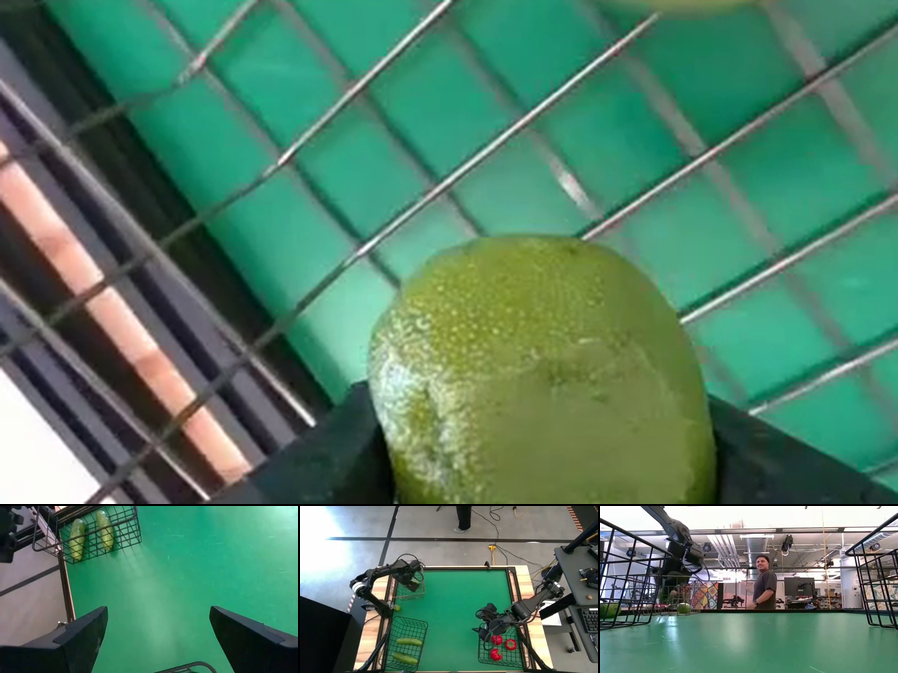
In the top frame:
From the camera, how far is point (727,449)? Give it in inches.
3.3 in
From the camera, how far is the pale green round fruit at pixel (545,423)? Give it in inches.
3.2 in
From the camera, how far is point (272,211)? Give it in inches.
7.6 in
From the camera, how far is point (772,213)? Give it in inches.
6.1 in
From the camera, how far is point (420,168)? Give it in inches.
6.9 in
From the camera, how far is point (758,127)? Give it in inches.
5.9 in
